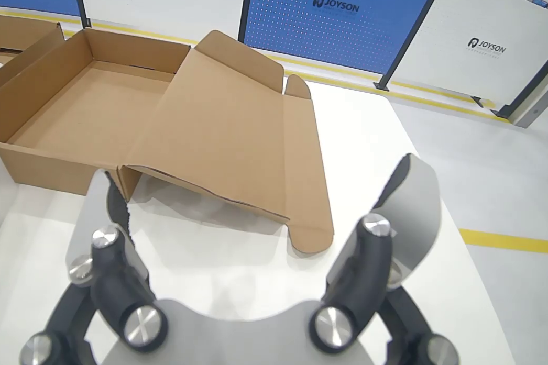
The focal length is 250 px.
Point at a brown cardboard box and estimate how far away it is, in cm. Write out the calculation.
Pixel: (217, 127)
Edge pixels: (10, 80), (320, 156)
Size in pixels = sqrt((320 - 10)**2 + (156 - 80)**2) = 319 px
Real size ~ 47.9 cm
Distance = focal length * real size / size in pixels = 250 * 47.9 / 319 = 37.5 cm
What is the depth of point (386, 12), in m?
2.070
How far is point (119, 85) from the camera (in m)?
0.466
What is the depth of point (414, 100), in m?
2.275
